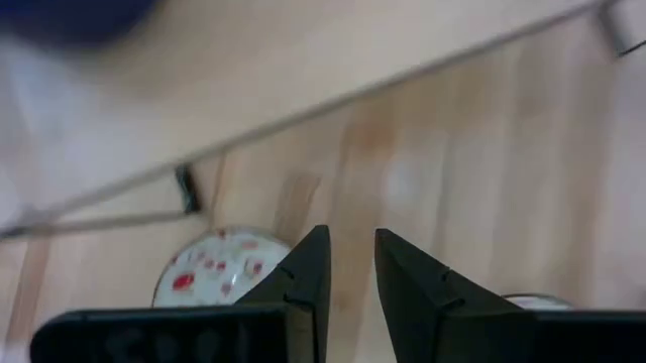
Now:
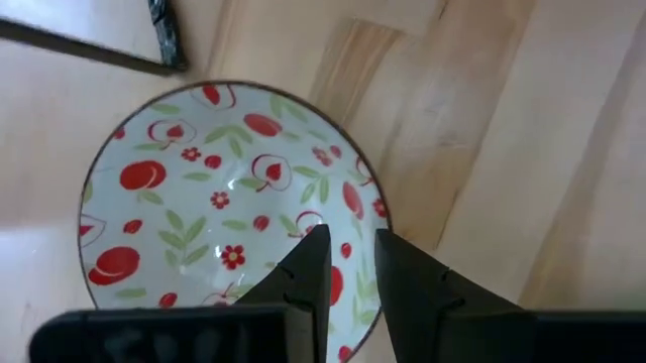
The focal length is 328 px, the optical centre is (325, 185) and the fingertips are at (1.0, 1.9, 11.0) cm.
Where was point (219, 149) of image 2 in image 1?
[224, 258]
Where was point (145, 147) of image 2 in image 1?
[187, 266]
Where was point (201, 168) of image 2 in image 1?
[214, 271]
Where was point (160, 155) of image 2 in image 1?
[193, 268]
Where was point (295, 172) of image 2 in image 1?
[269, 266]
